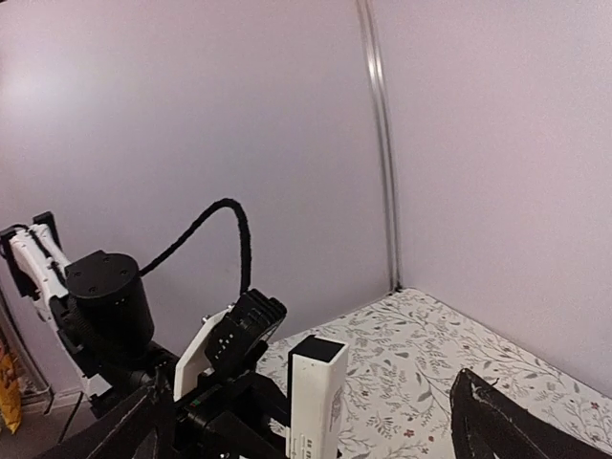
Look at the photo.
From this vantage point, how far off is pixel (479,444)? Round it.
About 7 centimeters from the camera.
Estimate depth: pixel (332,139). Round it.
Looks like 78 centimeters.
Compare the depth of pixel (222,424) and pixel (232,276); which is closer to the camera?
Pixel (222,424) is the nearer one.
